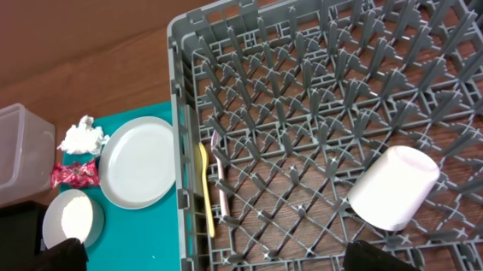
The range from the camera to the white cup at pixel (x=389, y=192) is 32.0 centimeters.
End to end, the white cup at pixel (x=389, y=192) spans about 10.1 centimeters.
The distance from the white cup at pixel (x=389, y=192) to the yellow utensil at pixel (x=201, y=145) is 28.3 centimeters.
